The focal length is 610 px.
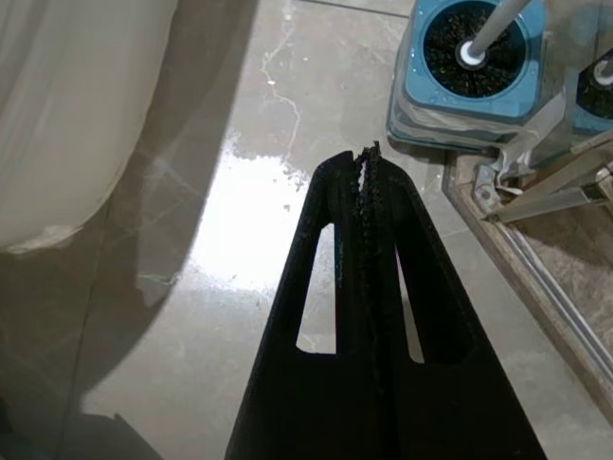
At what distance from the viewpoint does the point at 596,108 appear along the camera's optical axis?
359 millimetres

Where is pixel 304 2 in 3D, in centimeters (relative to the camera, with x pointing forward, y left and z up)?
(64.8, 0.2, 24.7)

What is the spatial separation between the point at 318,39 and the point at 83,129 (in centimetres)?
26.3

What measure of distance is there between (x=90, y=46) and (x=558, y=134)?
37.5 centimetres

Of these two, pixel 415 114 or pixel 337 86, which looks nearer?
pixel 415 114

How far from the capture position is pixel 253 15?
649 millimetres

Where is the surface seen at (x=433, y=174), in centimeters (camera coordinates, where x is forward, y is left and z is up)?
(62.3, -12.9, 5.7)

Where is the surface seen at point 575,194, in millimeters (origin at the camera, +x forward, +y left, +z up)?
(393, -173, 23)

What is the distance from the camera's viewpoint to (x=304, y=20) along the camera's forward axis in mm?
645

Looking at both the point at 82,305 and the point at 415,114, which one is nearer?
the point at 415,114

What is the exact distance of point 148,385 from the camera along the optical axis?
0.617 meters

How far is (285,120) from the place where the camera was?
2.082 ft

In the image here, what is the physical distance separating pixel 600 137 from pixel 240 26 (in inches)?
16.53

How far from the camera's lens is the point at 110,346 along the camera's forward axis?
0.626m

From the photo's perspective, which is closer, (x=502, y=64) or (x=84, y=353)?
(x=502, y=64)

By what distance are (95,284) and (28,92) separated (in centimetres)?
28.0

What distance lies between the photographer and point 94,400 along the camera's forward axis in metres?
0.617

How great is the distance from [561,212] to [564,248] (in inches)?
1.31

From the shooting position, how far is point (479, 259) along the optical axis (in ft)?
2.022

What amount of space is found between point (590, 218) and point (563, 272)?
5.9cm

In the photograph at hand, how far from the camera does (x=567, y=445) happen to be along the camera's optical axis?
0.588 meters
